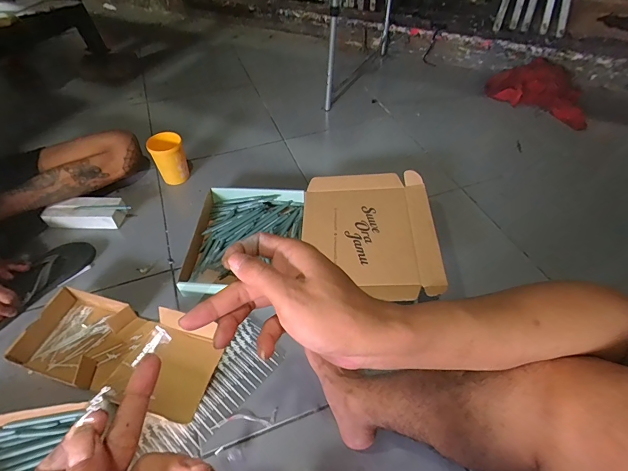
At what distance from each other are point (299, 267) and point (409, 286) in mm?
497

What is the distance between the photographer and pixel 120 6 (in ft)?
6.34

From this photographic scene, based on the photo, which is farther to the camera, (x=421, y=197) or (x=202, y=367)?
(x=421, y=197)

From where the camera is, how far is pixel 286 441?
59.6 cm

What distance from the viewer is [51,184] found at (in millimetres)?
887

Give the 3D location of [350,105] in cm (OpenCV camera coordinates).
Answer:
(14.0, -50.6, 138.1)

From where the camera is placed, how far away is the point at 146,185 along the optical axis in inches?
39.74

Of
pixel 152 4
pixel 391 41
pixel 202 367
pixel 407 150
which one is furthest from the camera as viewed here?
pixel 152 4

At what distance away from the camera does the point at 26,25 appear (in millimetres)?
1234

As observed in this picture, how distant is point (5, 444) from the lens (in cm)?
57.8

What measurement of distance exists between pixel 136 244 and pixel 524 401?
85.3 centimetres

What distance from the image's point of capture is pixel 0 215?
0.83 metres

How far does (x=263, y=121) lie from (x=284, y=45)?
2.244 ft

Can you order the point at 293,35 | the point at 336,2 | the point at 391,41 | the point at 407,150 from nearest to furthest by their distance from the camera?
1. the point at 336,2
2. the point at 407,150
3. the point at 391,41
4. the point at 293,35

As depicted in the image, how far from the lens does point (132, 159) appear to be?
969 mm

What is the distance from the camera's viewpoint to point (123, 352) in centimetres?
69.7

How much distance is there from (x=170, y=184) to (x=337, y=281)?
2.895 ft

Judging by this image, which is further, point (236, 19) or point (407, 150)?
point (236, 19)

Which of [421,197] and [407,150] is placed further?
[407,150]

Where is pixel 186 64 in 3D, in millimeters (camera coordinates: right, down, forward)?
(-578, -777, 1619)

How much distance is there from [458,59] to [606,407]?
4.887ft

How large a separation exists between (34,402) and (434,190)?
1.11 metres

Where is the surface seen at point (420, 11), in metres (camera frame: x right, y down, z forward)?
(0.487, -1.027, 1.631)
